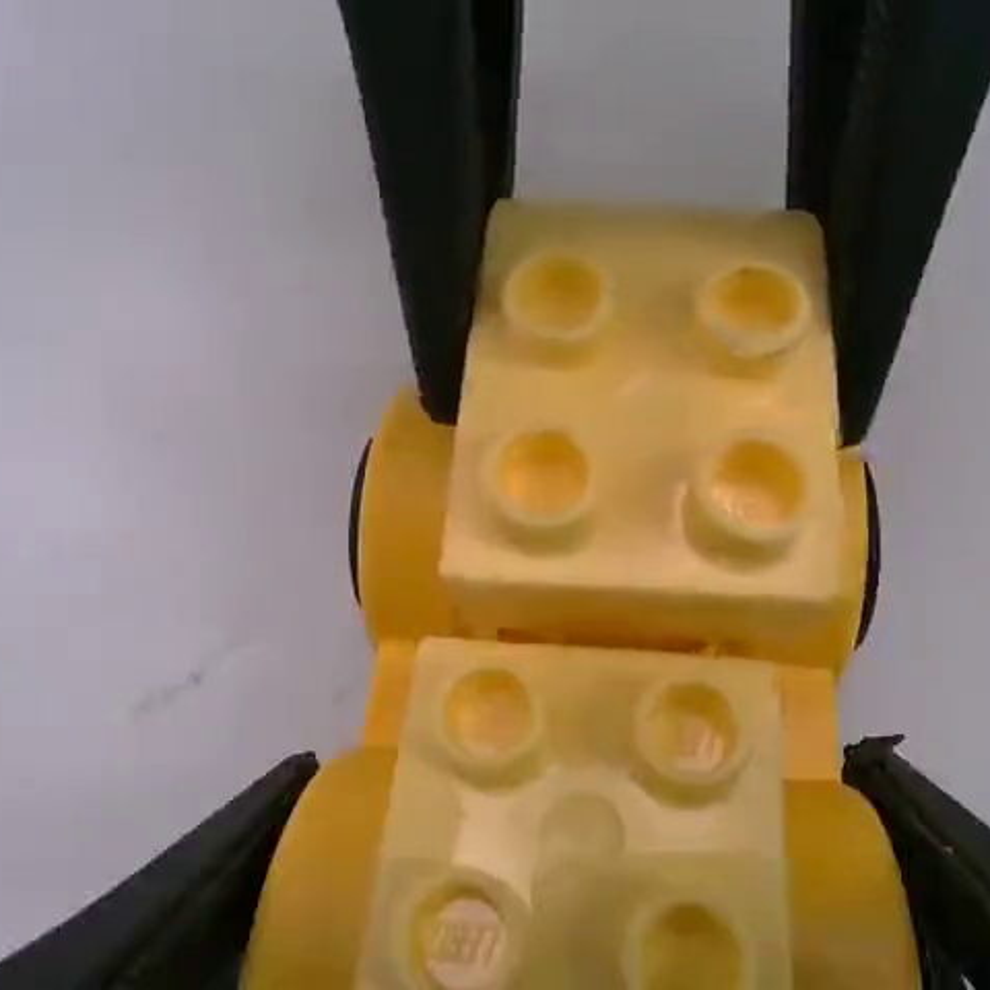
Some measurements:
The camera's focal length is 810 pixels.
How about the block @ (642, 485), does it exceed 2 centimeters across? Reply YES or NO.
YES.
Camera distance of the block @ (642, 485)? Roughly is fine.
7 centimeters.
